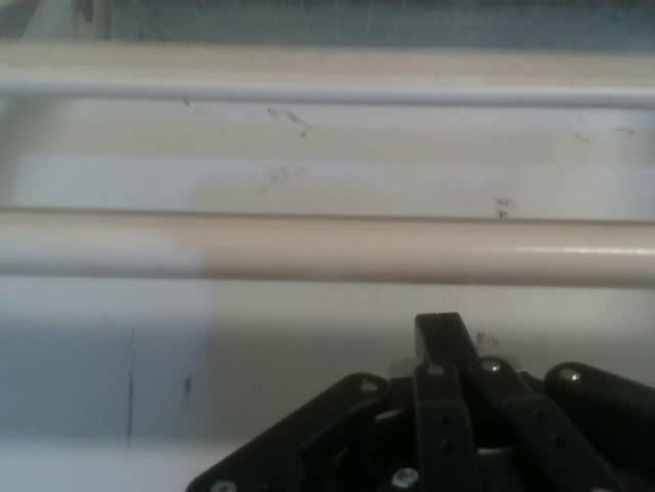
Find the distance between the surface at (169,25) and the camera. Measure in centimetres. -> Measured from the camera, the surface at (169,25) is 40.8 centimetres away.
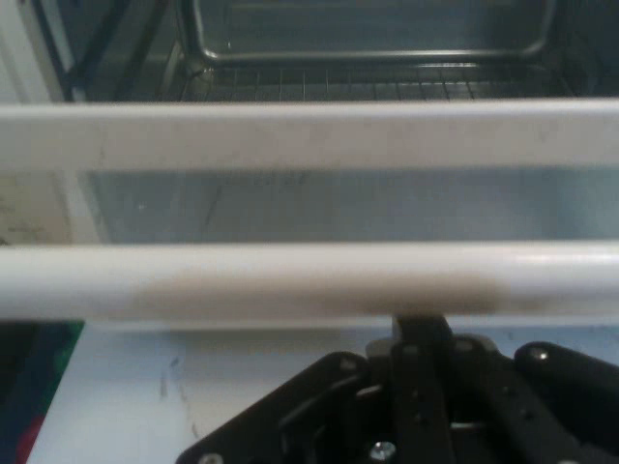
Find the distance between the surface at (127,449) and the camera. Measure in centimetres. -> Measured from the camera, the surface at (127,449) is 39.2 centimetres away.
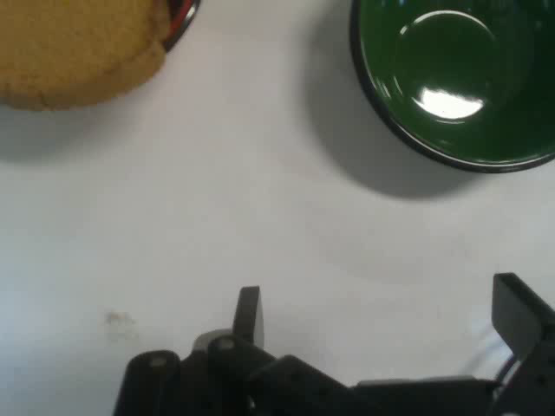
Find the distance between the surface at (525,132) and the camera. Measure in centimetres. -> Measured from the camera, the surface at (525,132) is 34.6 centimetres away.
